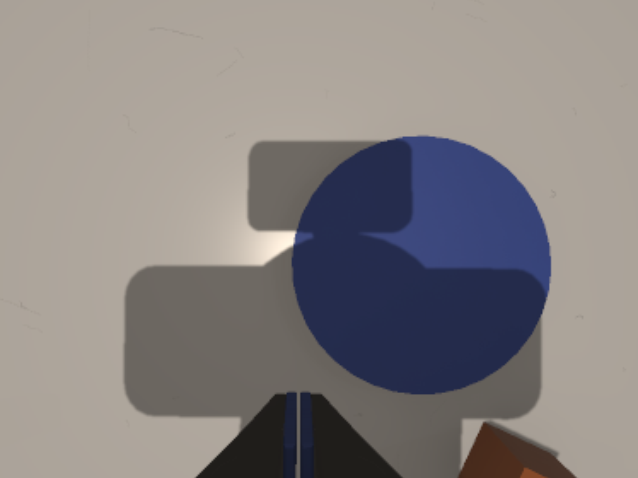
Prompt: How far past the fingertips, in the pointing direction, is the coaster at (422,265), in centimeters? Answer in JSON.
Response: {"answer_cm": 4.6}

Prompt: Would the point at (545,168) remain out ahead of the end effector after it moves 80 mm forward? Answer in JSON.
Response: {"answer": false}

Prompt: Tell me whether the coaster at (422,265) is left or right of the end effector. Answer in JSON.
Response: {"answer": "right"}

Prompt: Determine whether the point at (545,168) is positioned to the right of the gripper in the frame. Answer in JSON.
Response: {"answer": true}

